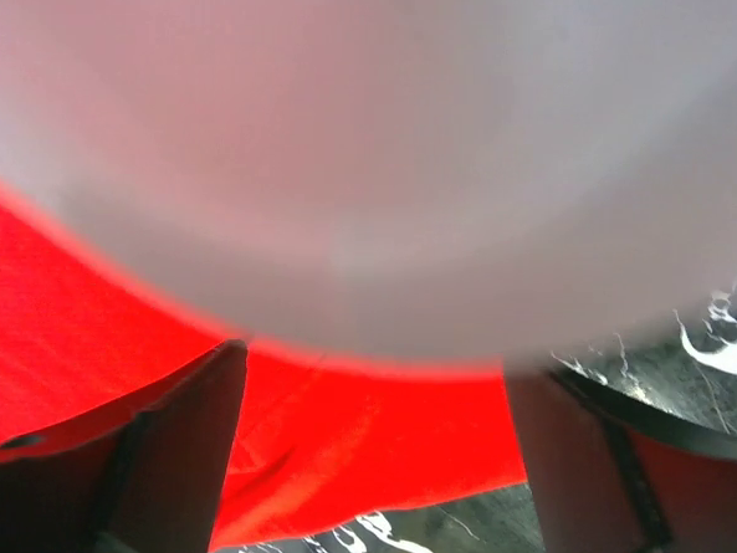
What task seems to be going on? Probably handling or folding a cloth
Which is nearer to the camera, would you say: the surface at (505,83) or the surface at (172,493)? surface at (172,493)
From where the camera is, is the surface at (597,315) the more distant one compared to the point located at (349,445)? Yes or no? no
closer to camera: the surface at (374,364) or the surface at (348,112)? surface at (348,112)
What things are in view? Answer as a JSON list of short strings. ["red cloth", "dark surface with white marbling", "two gripper fingers", "large blurry grey rounded shape"]
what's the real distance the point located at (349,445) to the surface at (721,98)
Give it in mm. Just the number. 202
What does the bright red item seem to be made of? Fabric
